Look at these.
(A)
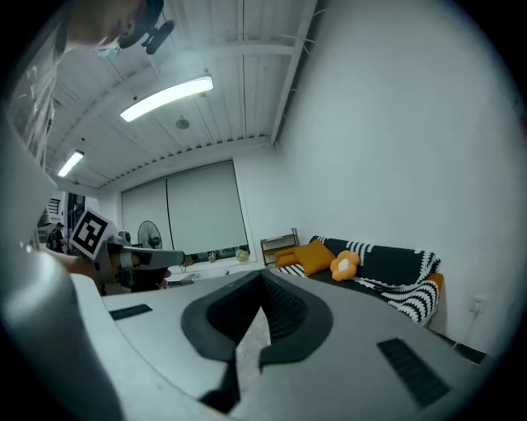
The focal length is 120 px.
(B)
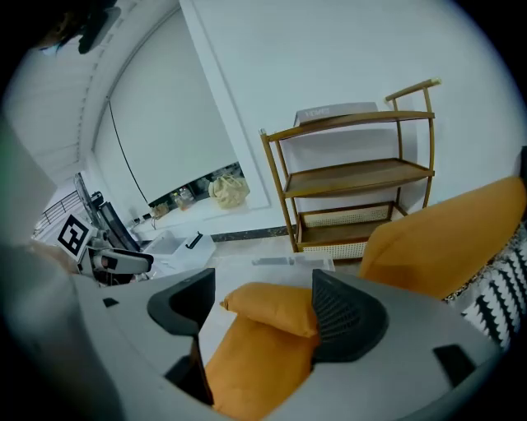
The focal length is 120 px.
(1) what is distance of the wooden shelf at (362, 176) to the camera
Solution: about 0.44 meters
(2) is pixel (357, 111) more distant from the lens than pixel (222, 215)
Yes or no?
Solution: no
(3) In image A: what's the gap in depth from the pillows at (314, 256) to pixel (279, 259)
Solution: about 0.38 meters
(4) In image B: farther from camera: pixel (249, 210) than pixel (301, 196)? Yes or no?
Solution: yes
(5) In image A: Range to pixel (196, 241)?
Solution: about 2.60 meters
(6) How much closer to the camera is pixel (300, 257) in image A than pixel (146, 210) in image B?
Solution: 0.22 meters
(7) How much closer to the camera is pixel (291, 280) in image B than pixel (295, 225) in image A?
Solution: 2.09 meters
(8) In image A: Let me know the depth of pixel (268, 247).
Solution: about 2.48 meters
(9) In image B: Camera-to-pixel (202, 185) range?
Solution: about 1.38 meters
